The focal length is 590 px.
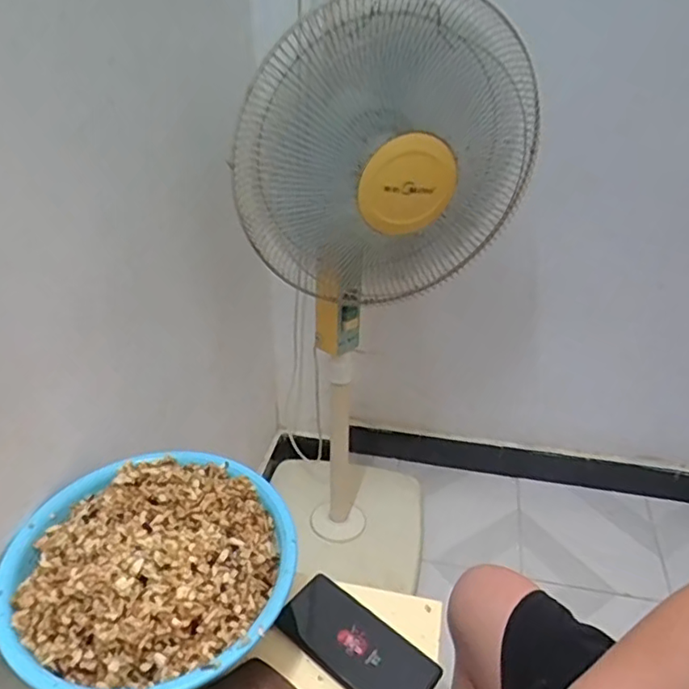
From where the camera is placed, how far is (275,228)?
2.524ft

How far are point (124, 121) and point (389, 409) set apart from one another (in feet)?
2.930

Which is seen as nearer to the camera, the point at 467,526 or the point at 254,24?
the point at 254,24

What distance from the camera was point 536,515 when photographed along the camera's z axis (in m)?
1.279

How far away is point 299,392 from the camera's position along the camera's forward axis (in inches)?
49.92

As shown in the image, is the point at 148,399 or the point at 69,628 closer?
the point at 69,628

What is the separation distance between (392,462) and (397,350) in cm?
28.8

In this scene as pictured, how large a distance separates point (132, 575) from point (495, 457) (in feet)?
3.221

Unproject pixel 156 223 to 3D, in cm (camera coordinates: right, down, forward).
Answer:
(-23.3, -14.9, 73.8)

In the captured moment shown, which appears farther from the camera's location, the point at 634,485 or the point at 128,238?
the point at 634,485

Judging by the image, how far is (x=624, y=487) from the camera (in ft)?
4.275

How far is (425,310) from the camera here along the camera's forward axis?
3.982ft

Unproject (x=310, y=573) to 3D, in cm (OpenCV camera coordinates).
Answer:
(-6.5, 44.2, 111.7)

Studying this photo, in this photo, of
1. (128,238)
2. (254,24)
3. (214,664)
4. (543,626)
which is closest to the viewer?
(214,664)

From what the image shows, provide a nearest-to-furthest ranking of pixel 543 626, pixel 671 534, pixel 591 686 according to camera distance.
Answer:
1. pixel 591 686
2. pixel 543 626
3. pixel 671 534

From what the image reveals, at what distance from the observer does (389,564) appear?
1.161 metres

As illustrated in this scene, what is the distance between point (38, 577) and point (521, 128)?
0.713 meters

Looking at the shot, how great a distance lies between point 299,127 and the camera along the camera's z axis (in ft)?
2.261

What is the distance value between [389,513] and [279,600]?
76.3cm

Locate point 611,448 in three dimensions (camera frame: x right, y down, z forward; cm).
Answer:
(59.3, 23.3, 131.5)

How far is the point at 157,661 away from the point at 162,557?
84 mm

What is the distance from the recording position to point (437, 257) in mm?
861

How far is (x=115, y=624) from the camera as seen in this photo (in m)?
0.464
